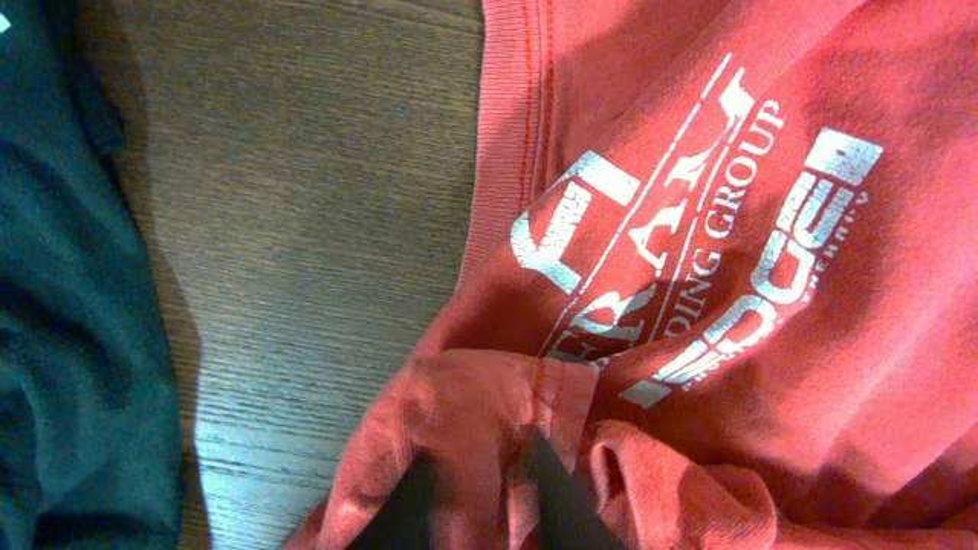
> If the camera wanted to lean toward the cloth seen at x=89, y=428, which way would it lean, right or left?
left
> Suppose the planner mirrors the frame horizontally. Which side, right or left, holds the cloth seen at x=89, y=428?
right
